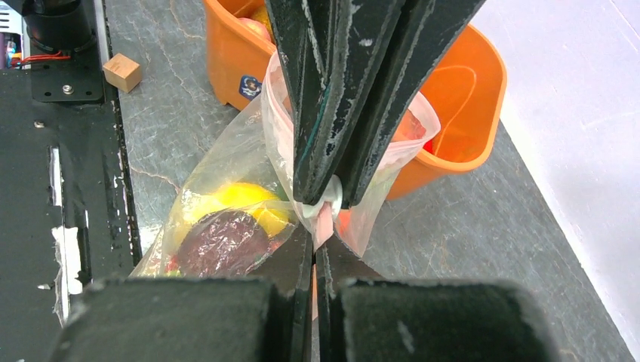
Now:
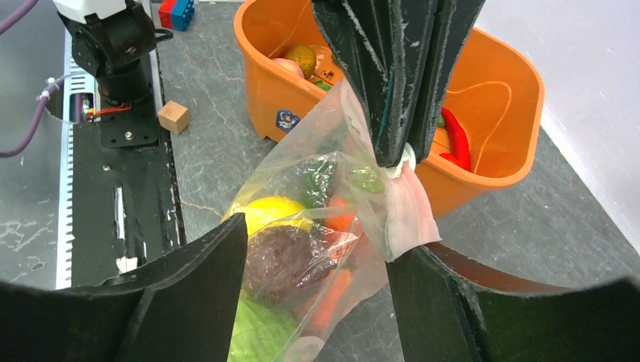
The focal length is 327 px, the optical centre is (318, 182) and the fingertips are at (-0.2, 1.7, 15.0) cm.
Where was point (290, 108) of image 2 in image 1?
[255, 74]
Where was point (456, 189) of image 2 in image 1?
[418, 170]
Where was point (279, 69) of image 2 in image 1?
[246, 29]
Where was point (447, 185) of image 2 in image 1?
[409, 166]
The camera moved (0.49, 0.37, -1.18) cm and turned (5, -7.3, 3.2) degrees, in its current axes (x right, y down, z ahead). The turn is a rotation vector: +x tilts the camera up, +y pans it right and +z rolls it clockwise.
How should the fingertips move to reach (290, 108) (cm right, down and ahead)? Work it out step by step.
In image 1: (255, 74)
Lens distortion: small
Without the rotation = (255, 74) rotated by (-5, 7.3, -3.2) degrees = (294, 109)
Parallax in x = 294 - 290 = 4 px, too small to triangulate
Depth ≈ 39.2 cm
Right of the camera = (x - centre x) × depth / focal length = (290 - 318) × 39.2 / 327 = -3.4 cm
Down from the camera = (y - centre y) × depth / focal length = (108 - 182) × 39.2 / 327 = -8.9 cm
Offset = (right, down, depth) - fingertips = (-3.4, -8.9, 39.2) - (-0.2, 1.7, 15.0) = (-3.2, -10.6, 24.2) cm
Between the fingers? no
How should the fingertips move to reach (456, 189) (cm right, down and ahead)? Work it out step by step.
In image 1: (418, 170)
Lens distortion: small, but the shift is too small to rely on once the turn is undone
Depth ≈ 35.8 cm
Right of the camera = (x - centre x) × depth / focal length = (456 - 318) × 35.8 / 327 = 15.1 cm
Down from the camera = (y - centre y) × depth / focal length = (189 - 182) × 35.8 / 327 = 0.8 cm
Offset = (right, down, depth) - fingertips = (15.1, 0.8, 35.8) - (-0.2, 1.7, 15.0) = (15.3, -0.9, 20.8) cm
Between the fingers? no
